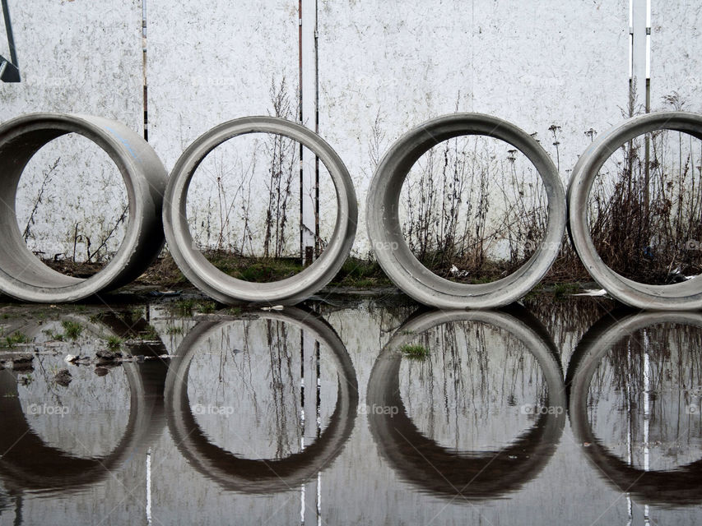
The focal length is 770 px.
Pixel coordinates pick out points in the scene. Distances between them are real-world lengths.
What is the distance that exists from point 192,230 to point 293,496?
6.21m

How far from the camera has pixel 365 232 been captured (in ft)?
27.2

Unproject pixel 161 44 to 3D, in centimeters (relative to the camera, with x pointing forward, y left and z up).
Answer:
(838, 204, 236)

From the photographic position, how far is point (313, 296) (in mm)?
7236

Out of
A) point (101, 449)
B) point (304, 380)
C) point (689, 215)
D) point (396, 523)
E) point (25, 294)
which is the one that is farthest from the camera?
point (689, 215)

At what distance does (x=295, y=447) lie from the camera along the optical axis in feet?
9.79

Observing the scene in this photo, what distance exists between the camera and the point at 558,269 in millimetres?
7836

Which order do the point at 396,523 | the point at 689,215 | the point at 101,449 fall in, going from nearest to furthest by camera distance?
the point at 396,523, the point at 101,449, the point at 689,215

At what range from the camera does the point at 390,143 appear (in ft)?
26.9

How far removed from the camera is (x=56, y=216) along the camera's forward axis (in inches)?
339

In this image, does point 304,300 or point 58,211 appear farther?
point 58,211

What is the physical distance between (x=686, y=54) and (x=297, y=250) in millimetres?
4542

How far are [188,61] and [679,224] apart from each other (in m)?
5.43

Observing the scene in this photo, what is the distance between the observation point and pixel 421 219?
321 inches

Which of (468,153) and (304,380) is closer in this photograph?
(304,380)

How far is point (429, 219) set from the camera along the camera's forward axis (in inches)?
321

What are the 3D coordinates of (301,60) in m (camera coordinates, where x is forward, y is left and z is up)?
(8.23, 0.52, 2.16)

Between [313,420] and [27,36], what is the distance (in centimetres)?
691

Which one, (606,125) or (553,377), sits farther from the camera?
(606,125)

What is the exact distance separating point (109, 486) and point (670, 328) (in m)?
4.14

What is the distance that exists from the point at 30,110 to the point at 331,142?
3.39 m

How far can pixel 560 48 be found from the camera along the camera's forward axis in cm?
804

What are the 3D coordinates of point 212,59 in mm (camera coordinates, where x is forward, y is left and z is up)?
(8333, 1486, 2189)
